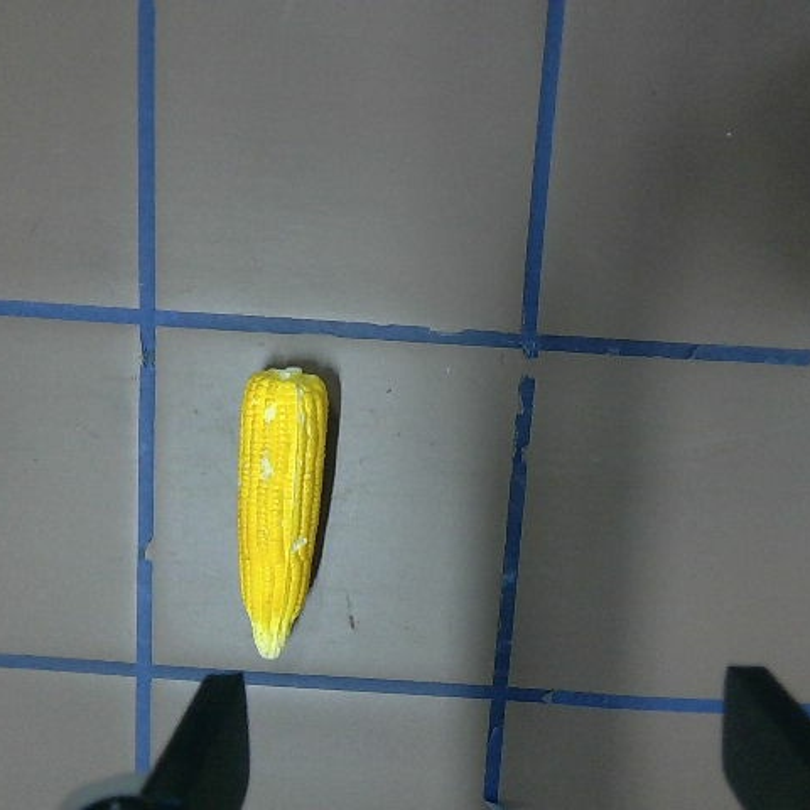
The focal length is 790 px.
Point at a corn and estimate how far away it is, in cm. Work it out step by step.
Pixel: (282, 508)
Edge pixels: (270, 659), (287, 369)
Size in the image = √((287 − 270)² + (659 − 369)²) = 290 px
True size ≈ 17.8 cm
Distance = focal length × true size ÷ size in the image = 790 × 17.8 ÷ 290 = 48.5 cm
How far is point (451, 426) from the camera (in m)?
0.49
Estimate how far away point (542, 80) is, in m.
0.45
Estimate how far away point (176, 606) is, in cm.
50.9
